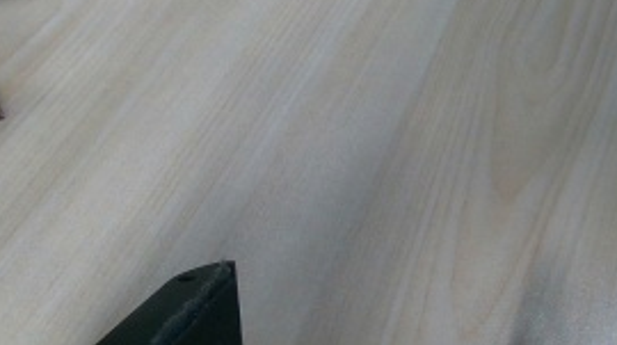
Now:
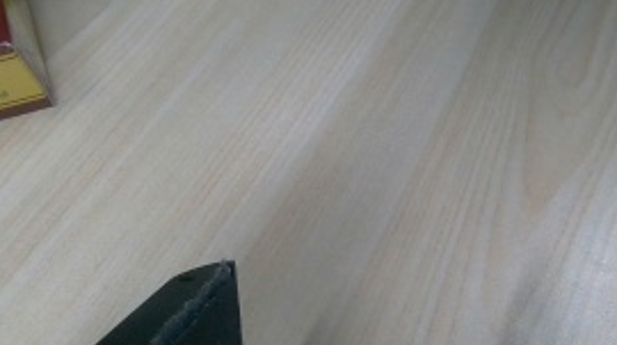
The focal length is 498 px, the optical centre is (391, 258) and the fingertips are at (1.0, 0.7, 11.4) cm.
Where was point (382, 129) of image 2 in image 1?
[345, 127]
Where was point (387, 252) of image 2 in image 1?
[351, 255]
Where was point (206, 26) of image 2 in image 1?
[161, 27]
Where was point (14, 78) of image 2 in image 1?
out of view
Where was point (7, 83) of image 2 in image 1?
out of view
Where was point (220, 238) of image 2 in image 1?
[178, 249]
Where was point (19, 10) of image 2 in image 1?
out of view
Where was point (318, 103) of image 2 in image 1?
[277, 103]
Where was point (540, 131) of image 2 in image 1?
[508, 121]
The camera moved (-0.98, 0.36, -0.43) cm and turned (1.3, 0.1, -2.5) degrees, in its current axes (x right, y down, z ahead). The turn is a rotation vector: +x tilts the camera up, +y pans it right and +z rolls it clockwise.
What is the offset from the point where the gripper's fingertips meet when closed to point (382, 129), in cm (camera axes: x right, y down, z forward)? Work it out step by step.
Match in image 1: (345, 127)
Lens distortion: small
Corrected for the turn = (345, 127) rotated by (-1.3, -0.1, 2.5) degrees = (350, 137)
Disparity in x = 350 - 382 = -32 px
Pixels from centre = 350 - 391 = -41 px
Depth = (focal length * move right - pixels from centre * move ahead) / disparity = (498 * (-0.98) - (-41) * (-0.43)) / (-32) = (-488.04 - 17.63) / (-32) = -505.67 / (-32) = 15.8 cm
Right of the camera = (x - centre x) * depth / focal length = (382 - 391) * 15.8 / 498 = -0.3 cm
Down from the camera = (y - centre y) * depth / focal length = (129 - 258) * 15.8 / 498 = -4.1 cm
From the fingertips = (right, down, depth) - fingertips = (-0.3, -4.1, 15.8) - (1.0, 0.7, 11.4) = (-1.3, -4.8, 4.4) cm
Between the fingers? no
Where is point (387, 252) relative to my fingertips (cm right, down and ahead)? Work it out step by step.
Match in image 1: (351, 255)
Lens distortion: small
Corrected for the turn = (351, 255) rotated by (-1.3, -0.1, 2.5) degrees = (350, 265)
Disparity in x = 350 - 387 = -37 px
Pixels from centre = 350 - 391 = -41 px
Depth = (focal length * move right - pixels from centre * move ahead) / disparity = (498 * (-0.98) - (-41) * (-0.43)) / (-37) = (-488.04 - 17.63) / (-37) = -505.67 / (-37) = 13.7 cm
Right of the camera = (x - centre x) * depth / focal length = (387 - 391) * 13.7 / 498 = -0.1 cm
Down from the camera = (y - centre y) * depth / focal length = (252 - 258) * 13.7 / 498 = -0.2 cm
From the fingertips = (right, down, depth) - fingertips = (-0.1, -0.2, 13.7) - (1.0, 0.7, 11.4) = (-1.1, -0.9, 2.3) cm
Between the fingers? no
